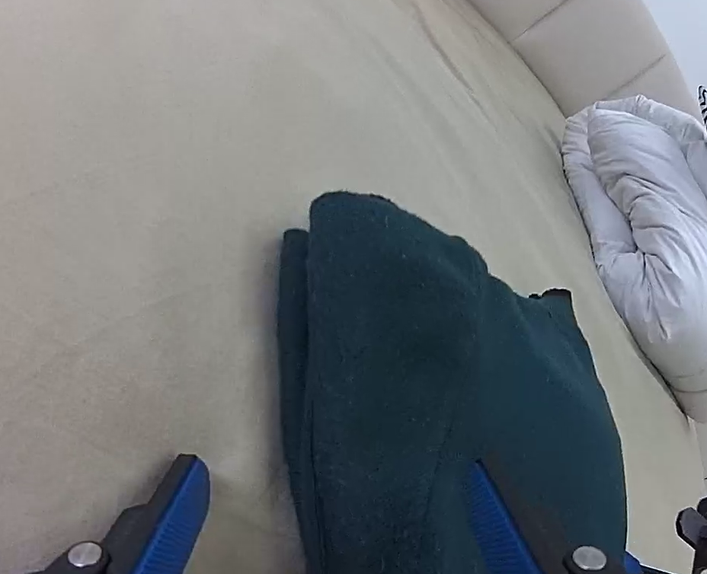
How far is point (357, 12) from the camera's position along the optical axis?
40.7 cm

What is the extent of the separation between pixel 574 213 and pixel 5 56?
84.4 centimetres

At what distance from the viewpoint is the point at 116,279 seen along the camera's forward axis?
117 millimetres

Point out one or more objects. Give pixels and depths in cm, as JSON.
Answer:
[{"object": "rolled white duvet", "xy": [661, 255], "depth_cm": 63.4}, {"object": "beige bed", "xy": [28, 193], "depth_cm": 10.7}, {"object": "dark teal knitted garment", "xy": [410, 422], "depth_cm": 14.6}]

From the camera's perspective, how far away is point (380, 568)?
11.2 cm

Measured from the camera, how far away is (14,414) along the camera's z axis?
0.268 ft

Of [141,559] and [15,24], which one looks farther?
[15,24]

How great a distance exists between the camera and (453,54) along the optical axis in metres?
0.66

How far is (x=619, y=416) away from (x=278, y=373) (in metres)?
0.44

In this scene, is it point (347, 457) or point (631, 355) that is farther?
point (631, 355)

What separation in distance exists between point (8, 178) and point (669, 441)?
2.894 ft

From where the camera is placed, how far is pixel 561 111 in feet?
5.21

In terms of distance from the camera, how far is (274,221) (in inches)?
6.90

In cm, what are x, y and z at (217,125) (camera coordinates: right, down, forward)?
(-5.5, -6.7, 17.8)

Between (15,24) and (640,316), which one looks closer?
(15,24)

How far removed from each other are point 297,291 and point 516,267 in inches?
9.97

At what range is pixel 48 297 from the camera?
10.0cm

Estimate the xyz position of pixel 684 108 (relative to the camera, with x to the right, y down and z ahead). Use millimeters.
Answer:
(1389, -796, 1496)
